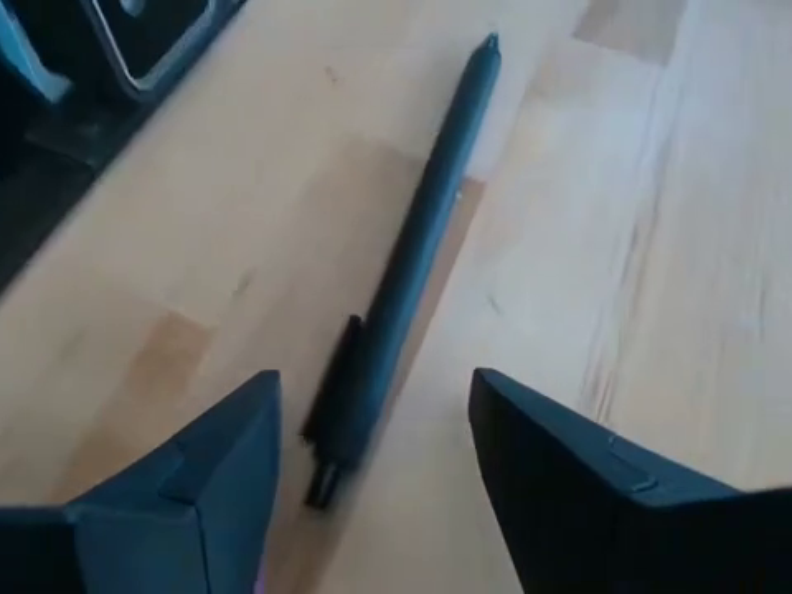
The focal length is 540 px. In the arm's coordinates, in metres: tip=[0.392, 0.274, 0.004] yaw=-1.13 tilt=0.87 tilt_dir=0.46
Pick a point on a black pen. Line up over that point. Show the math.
Black pen: at (416, 248)
Going straight down, the gripper lands at: (377, 401)
Error right in the image: about 0.011 m
Error up in the image: about 0.038 m
Image right, in the arm's axes = (cos(yaw), sin(yaw)) = (cos(-1.13), sin(-1.13)) = (0.427, -0.904)
Image up, in the arm's axes = (-sin(yaw), cos(yaw)) = (0.904, 0.427)
Move = error right * image right + error up * image up = 0.011 * (0.427, -0.904) + 0.038 * (0.904, 0.427) = (0.039, 0.006) m
Goal = tip + move = (0.392, 0.274) + (0.039, 0.006) = (0.431, 0.280) m
Length of the move = sqrt(0.039^2 + 0.006^2) = 0.039 m
Already lined up (within 0.02 m)? 0.039 >= 0.02, so no
